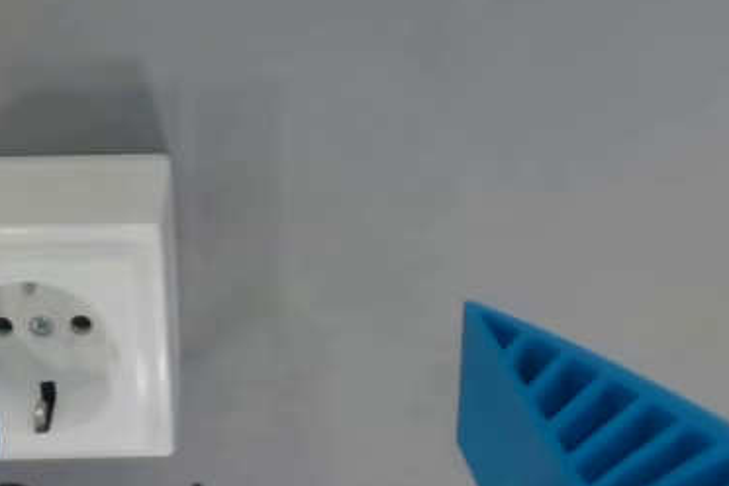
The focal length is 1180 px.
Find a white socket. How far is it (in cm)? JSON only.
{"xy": [55, 243], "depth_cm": 26.0}
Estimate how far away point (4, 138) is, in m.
0.298
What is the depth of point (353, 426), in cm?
33.8
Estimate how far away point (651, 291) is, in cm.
31.9
